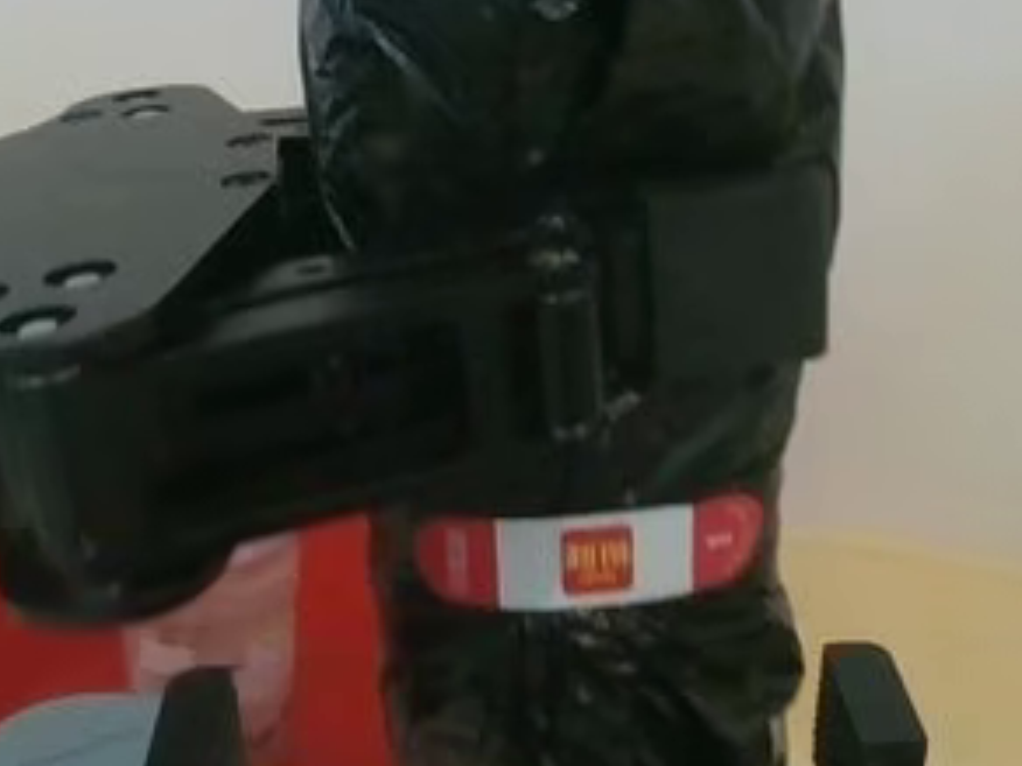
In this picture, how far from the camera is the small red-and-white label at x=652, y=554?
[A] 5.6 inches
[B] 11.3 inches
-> A
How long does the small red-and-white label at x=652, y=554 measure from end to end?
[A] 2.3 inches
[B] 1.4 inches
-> B
